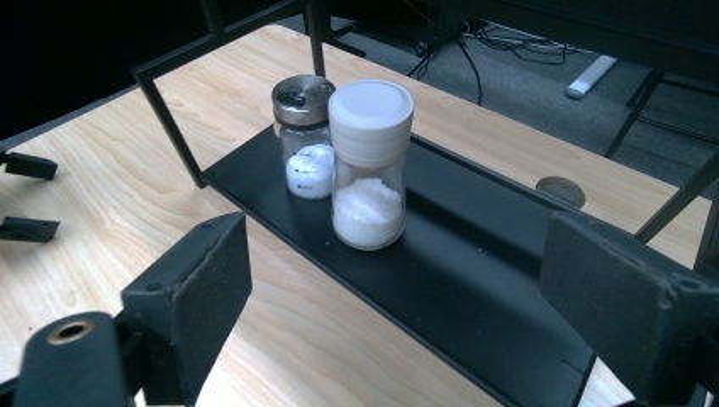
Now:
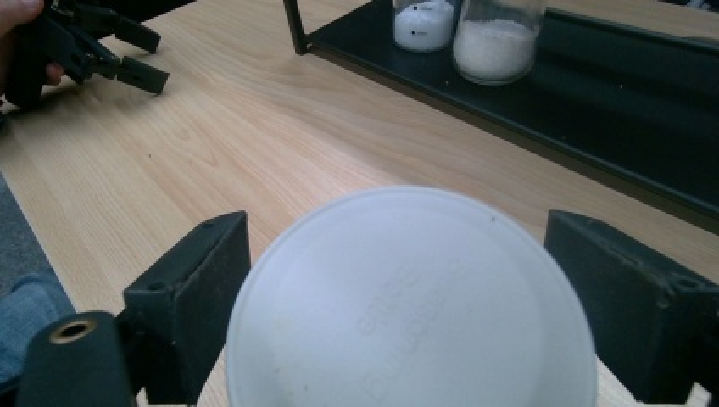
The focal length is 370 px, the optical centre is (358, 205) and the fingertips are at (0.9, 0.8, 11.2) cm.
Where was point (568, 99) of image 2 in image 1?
[432, 266]
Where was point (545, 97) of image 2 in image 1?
[412, 264]
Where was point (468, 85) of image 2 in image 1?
[346, 248]
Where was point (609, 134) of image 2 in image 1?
[460, 314]
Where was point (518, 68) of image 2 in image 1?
[388, 237]
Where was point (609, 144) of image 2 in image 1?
[457, 328]
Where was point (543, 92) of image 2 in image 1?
[412, 257]
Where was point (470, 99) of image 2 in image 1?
[346, 265]
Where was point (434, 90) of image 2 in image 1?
[312, 258]
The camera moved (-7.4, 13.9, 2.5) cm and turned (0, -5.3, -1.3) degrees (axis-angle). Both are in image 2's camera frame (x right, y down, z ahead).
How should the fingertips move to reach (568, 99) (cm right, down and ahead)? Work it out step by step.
Match in image 1: (432, 266)
Lens distortion: small
Corrected for the turn = (432, 266) rotated by (0, 5.3, 1.3) degrees = (467, 270)
Disparity in y = 270 - 99 = 171 px
Pixels from centre = 270 - 205 = 65 px
Depth = (focal length * move down - pixels from centre * move ahead) / disparity = (370 * 13.9 - 65 * 2.5) / 171 = (5143 - 162.5) / 171 = 4980.5 / 171 = 29.1 cm
Right of the camera ≈ 16.7 cm
Down from the camera ≈ -8.4 cm
From the fingertips = (right, down, depth) - fingertips = (16.7, -8.4, 29.1) - (0.9, 0.8, 11.2) = (15.8, -9.2, 17.9) cm
If I closed now, would that point be between the fingertips? no
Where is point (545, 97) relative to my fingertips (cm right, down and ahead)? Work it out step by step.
Match in image 1: (412, 264)
Lens distortion: small
Corrected for the turn = (412, 264) rotated by (0, 5.3, 1.3) degrees = (446, 267)
Disparity in y = 267 - 97 = 170 px
Pixels from centre = 267 - 205 = 62 px
Depth = (focal length * move down - pixels from centre * move ahead) / disparity = (370 * 13.9 - 62 * 2.5) / 170 = (5143 - 155) / 170 = 4988 / 170 = 29.3 cm
Right of the camera = (x - centre x) * depth / focal length = (545 - 358) * 29.3 / 370 = 14.8 cm
Down from the camera = (y - centre y) * depth / focal length = (97 - 205) * 29.3 / 370 = -8.6 cm
From the fingertips = (right, down, depth) - fingertips = (14.8, -8.6, 29.3) - (0.9, 0.8, 11.2) = (13.9, -9.4, 18.1) cm
If I closed now, would that point be between the fingertips? no
